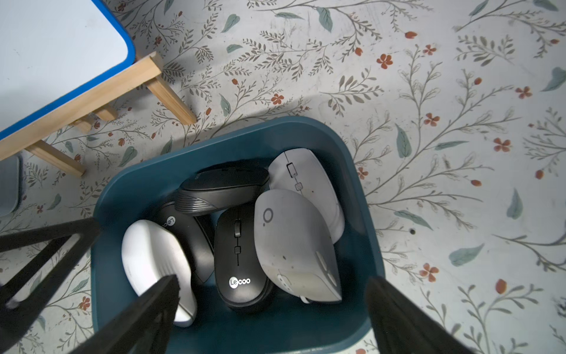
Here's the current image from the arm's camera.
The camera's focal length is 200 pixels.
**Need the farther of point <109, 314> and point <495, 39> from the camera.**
Point <495, 39>

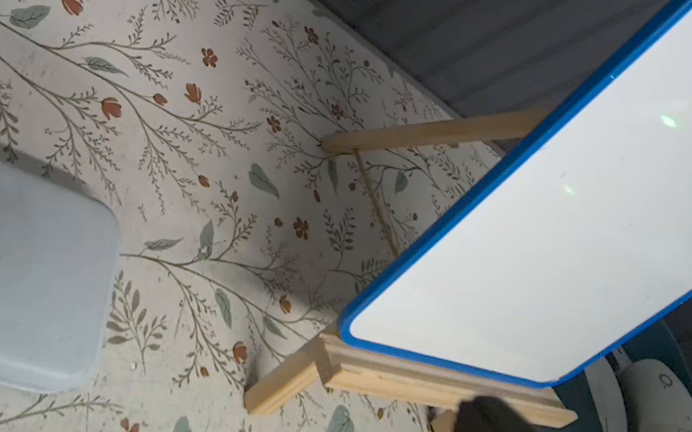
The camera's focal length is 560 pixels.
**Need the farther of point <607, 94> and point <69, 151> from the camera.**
Point <69, 151>

